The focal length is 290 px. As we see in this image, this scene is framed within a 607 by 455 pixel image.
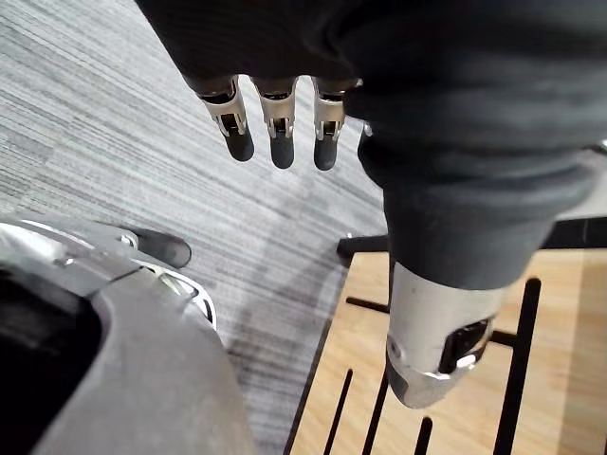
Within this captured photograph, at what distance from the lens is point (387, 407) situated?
38.5 centimetres

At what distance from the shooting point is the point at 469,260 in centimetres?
6.6

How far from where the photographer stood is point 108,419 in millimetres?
88

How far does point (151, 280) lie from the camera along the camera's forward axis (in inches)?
8.44

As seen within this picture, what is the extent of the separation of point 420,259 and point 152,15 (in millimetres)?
90

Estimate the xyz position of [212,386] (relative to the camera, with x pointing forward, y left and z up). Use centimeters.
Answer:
(13.7, 4.7, -7.2)

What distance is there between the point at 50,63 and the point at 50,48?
28 millimetres

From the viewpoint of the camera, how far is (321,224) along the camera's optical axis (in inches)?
26.98

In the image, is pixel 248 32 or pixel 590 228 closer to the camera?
pixel 248 32

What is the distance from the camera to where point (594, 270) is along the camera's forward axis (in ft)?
0.937

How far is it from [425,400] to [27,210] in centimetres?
61.3

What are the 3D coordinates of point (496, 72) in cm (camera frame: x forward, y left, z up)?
(4.3, -2.8, 2.4)

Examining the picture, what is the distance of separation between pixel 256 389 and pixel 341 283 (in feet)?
0.954

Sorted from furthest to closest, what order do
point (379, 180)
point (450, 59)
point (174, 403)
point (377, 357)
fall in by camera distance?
point (377, 357)
point (174, 403)
point (379, 180)
point (450, 59)

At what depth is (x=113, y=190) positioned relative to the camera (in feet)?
1.668

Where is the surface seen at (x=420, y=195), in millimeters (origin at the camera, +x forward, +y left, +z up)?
(60, -23, 9)

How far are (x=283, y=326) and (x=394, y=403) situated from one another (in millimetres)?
295

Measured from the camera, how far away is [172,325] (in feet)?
0.521

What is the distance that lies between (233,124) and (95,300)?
0.121 meters

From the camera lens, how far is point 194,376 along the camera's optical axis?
131mm

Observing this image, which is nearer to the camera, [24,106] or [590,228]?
[590,228]

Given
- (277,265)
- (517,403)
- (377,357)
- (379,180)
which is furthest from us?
(277,265)

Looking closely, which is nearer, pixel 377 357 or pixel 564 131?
pixel 564 131
